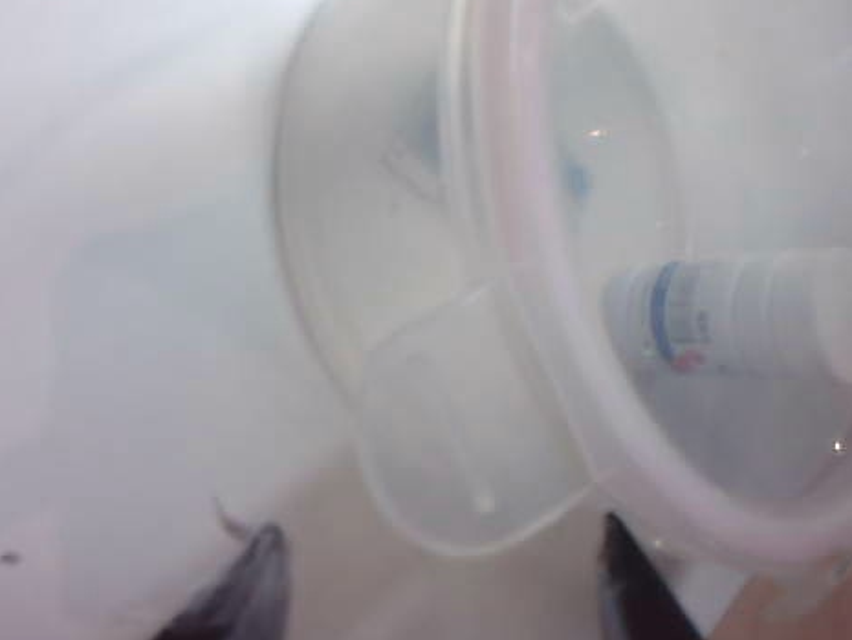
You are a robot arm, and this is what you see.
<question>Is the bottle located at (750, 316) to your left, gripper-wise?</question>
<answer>No</answer>
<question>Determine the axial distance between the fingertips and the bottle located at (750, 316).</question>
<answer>99 mm</answer>
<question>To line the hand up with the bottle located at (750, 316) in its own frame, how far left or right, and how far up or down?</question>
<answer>62 mm to the right and 37 mm down</answer>
